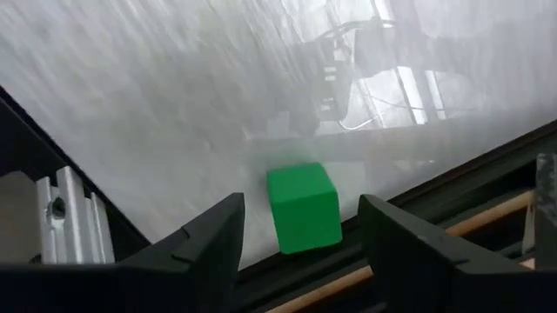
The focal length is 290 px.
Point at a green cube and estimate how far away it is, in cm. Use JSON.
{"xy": [303, 209], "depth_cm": 13.0}
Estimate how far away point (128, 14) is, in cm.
12.4
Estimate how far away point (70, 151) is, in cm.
14.8
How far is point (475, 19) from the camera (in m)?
0.136
